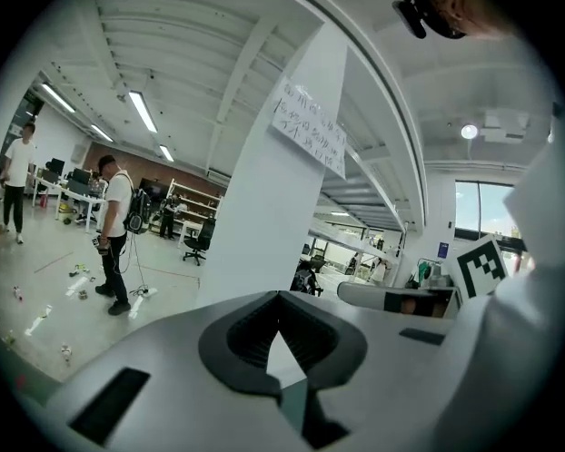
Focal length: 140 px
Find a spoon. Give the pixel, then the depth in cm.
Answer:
can't see any spoon
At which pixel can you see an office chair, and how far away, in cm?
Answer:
(203,242), 321 centimetres
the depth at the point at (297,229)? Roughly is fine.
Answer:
37 centimetres
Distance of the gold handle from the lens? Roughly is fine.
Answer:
gold handle not found
